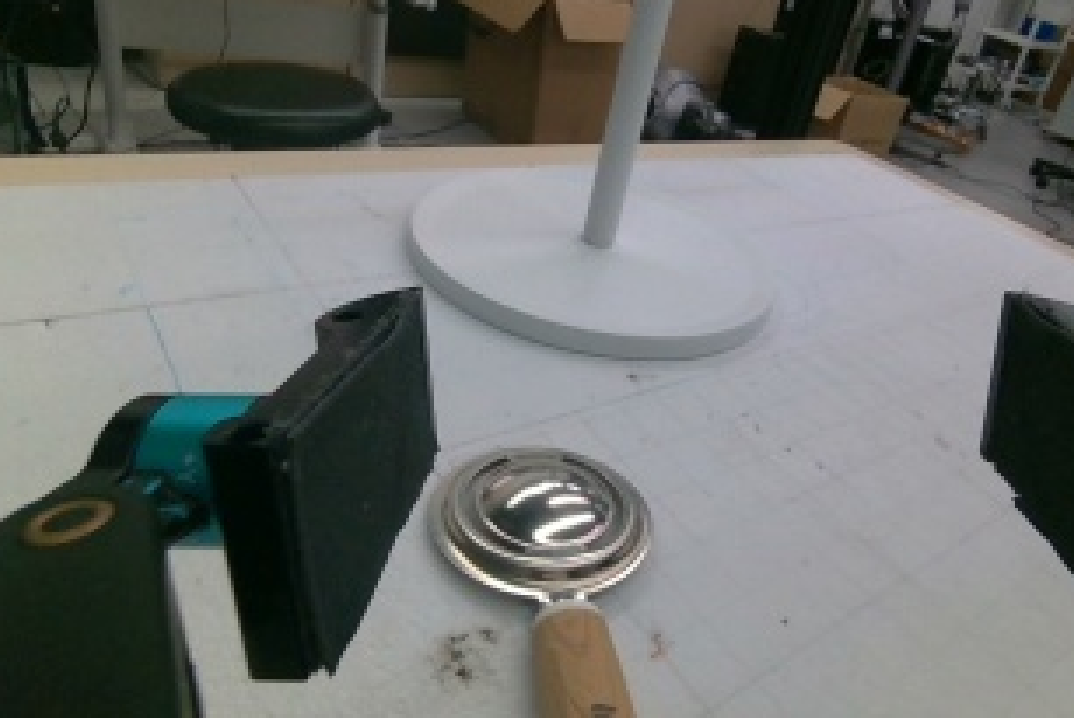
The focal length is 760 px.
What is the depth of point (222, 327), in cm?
31.0
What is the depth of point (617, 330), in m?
0.354
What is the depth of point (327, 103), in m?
1.209
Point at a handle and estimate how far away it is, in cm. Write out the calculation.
Position in the image: (578, 663)
Opposite edges: (537, 660), (617, 660)
Size in the image = 617 - 537 = 80 px
Actual size ≈ 2.1 cm
Distance = focal length · actual size / size in the image = 760 · 2.1 / 80 = 19.9 cm
